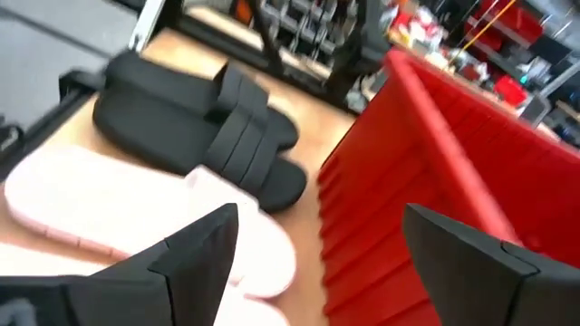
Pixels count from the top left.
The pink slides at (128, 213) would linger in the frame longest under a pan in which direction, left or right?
left

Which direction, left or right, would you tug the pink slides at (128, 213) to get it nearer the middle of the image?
right

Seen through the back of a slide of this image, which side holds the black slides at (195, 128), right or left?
right

